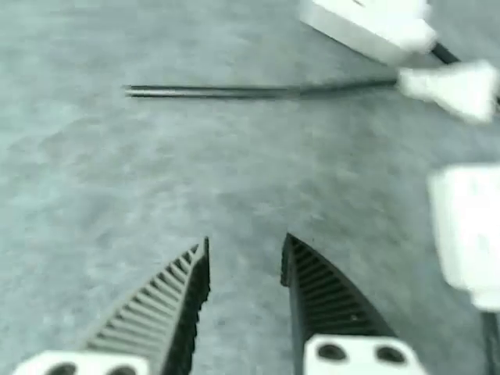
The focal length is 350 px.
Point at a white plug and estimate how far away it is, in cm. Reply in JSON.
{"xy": [387, 30], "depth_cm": 12.5}
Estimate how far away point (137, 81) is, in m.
0.136
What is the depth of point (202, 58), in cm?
13.4
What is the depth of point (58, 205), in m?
0.136
